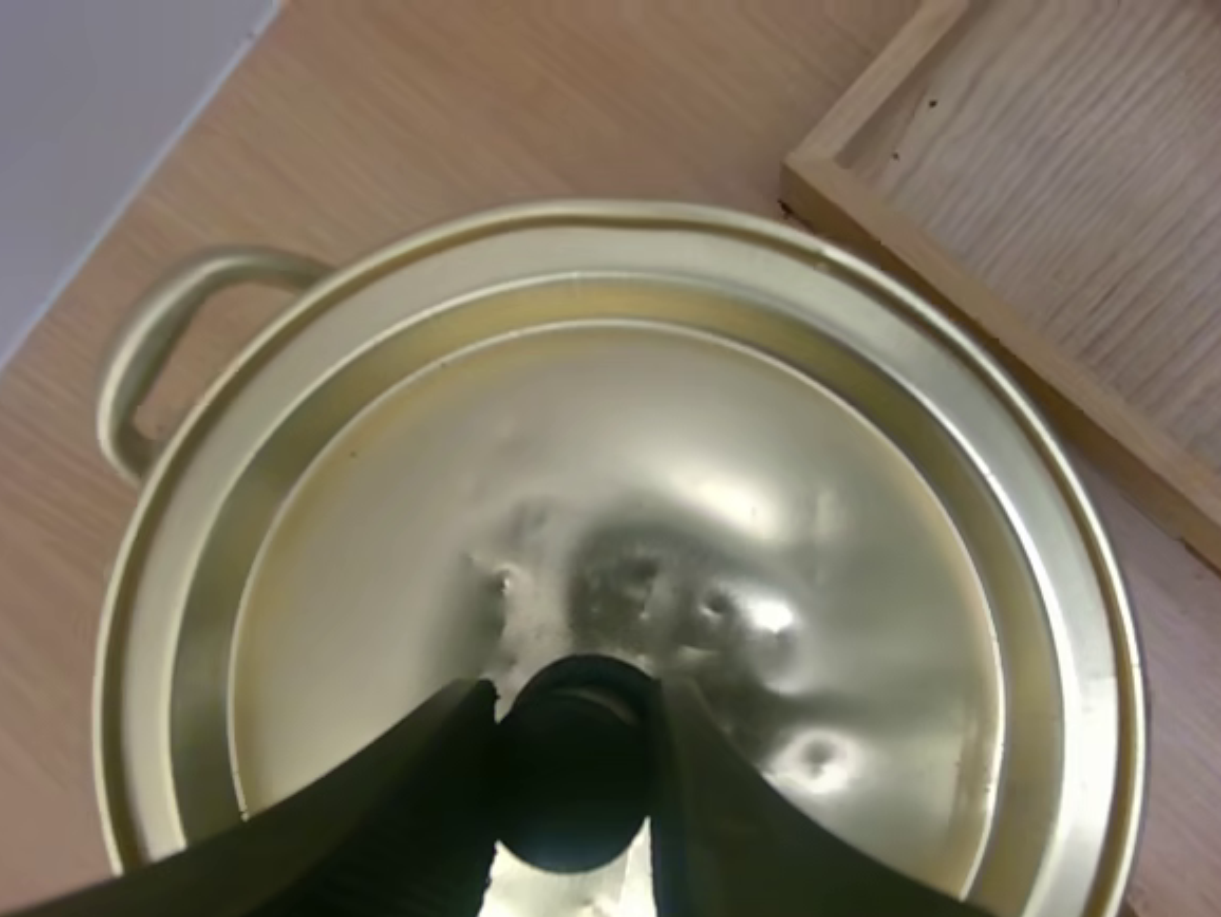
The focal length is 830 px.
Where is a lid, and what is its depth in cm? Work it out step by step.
Position in the image: (666, 438)
Opposite edges: (142, 499), (1134, 638)
Size in pixels = sqrt((1134 - 142)^2 + (638 - 499)^2) = 1002 px
Actual size ≈ 16.7 cm
Distance from the camera = focal length * actual size / size in pixels = 830 * 16.7 / 1002 = 13.8 cm
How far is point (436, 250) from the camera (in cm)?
13.6
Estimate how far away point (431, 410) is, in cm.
14.6
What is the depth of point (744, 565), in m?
0.14
